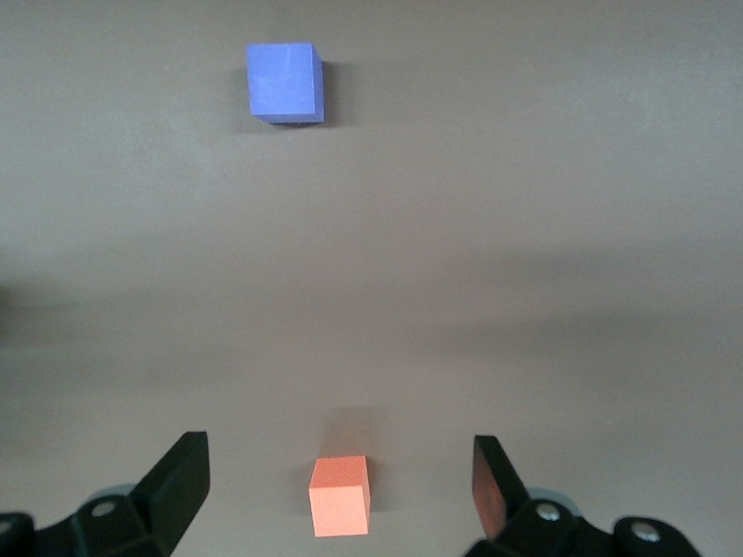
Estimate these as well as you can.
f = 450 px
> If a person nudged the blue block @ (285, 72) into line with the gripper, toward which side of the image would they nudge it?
right
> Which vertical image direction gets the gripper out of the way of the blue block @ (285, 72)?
down
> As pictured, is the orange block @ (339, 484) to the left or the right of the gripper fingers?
left
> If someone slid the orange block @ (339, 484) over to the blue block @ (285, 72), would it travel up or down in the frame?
up
